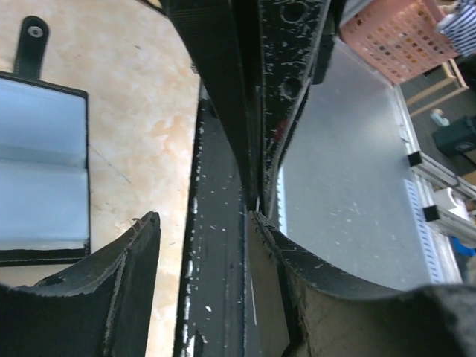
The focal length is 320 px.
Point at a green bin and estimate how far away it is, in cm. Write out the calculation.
Location: (461, 137)
Edges: (454, 122), (464, 151)
Apparent size = sqrt((464 - 454)^2 + (151 - 122)^2) = 31 px
True size: about 33.9 cm
Distance = focal length * true size / apparent size = 320 * 33.9 / 31 = 349.9 cm
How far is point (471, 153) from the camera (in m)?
3.871
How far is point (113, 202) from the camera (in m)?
0.280
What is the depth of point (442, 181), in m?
0.703
